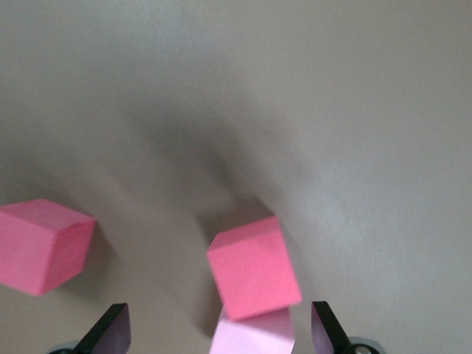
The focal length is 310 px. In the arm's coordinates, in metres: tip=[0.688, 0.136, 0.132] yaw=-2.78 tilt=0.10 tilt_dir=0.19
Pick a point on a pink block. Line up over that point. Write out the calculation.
Pink block: pixel (250, 260)
Spot straight below the gripper: (236, 260)
Offset right in the picture ~ 0.010 m
Offset up in the picture ~ 0.001 m
Picture right, in the arm's axes = (cos(yaw), sin(yaw)) = (cos(-2.78), sin(-2.78)) = (-0.935, -0.354)
Picture up, in the arm's axes = (-sin(yaw), cos(yaw)) = (0.354, -0.935)
Move = offset right * picture right + offset up * picture up = 0.010 * (-0.935, -0.354) + 0.001 * (0.354, -0.935) = (-0.009, -0.004) m
Target = tip + move = (0.688, 0.136) + (-0.009, -0.004) = (0.679, 0.132) m
Distance to move = sqrt((-0.009)**2 + (-0.004)**2) = 0.010 m
Already lined up (within 0.02 m)? 0.010 < 0.02, so yes
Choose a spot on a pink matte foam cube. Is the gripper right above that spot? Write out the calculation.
Pink matte foam cube: pixel (36, 239)
Spot straight below the gripper: (236, 260)
Offset right in the picture ~ -0.167 m
Offset up in the picture ~ 0.015 m
Picture right, in the arm's axes = (cos(yaw), sin(yaw)) = (cos(-2.78), sin(-2.78)) = (-0.935, -0.354)
Picture up, in the arm's axes = (-sin(yaw), cos(yaw)) = (0.354, -0.935)
Move = offset right * picture right + offset up * picture up = -0.167 * (-0.935, -0.354) + 0.015 * (0.354, -0.935) = (0.161, 0.045) m
Target = tip + move = (0.688, 0.136) + (0.161, 0.045) = (0.849, 0.181) m
Distance to move = sqrt(0.161**2 + 0.045**2) = 0.167 m
Lined up (within 0.02 m)? 0.167 >= 0.02, so no
